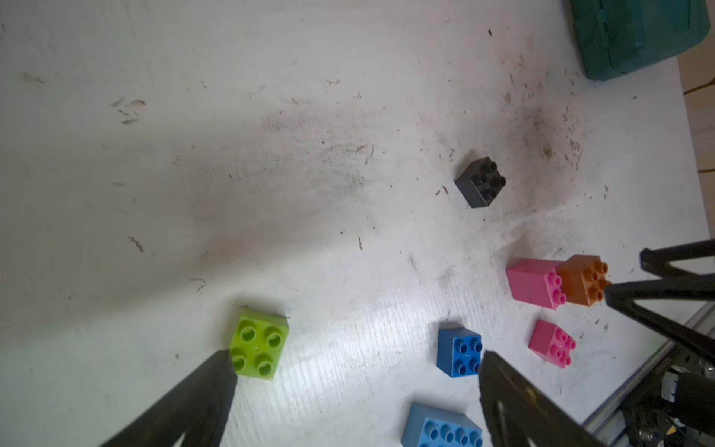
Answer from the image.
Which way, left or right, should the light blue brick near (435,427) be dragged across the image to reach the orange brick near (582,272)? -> right
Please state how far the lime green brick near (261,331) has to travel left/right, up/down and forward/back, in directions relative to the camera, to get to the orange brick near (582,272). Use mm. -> right 250, up 24 and forward 54
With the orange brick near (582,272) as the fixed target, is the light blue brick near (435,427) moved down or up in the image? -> up
